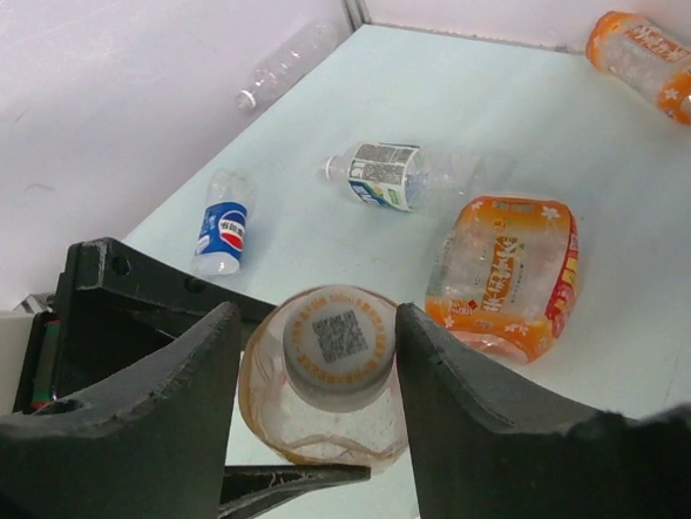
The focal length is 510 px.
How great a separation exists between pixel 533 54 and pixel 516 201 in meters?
0.34

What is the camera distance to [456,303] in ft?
1.50

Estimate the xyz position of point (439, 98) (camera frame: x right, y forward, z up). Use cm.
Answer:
(12.9, 70.4, 22.3)

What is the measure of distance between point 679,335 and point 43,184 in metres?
0.75

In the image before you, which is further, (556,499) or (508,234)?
(508,234)

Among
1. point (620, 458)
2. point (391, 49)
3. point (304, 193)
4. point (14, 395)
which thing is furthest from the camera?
point (391, 49)

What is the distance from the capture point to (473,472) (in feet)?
0.22

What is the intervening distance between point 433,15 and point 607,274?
54.1 centimetres

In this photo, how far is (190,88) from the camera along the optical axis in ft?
2.51

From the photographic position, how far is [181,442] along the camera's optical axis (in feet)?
0.28

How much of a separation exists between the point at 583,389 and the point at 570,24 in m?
0.49

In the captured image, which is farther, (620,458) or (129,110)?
(129,110)

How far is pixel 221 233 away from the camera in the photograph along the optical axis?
59.4cm

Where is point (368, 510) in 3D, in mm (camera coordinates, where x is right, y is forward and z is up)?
(18, 408, -202)

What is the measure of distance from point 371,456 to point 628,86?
61.3cm

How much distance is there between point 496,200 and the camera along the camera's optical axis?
468 millimetres

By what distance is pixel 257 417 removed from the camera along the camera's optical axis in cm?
16.2

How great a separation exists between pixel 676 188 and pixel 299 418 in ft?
1.64

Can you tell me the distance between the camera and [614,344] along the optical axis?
0.43 metres

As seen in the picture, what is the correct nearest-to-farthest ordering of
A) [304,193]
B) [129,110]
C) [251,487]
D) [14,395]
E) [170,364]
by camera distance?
[170,364], [14,395], [251,487], [304,193], [129,110]

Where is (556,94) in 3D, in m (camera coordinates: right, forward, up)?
(0.261, 0.636, 0.204)

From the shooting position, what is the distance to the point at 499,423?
0.220 feet

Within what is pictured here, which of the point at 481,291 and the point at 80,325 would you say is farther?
the point at 481,291
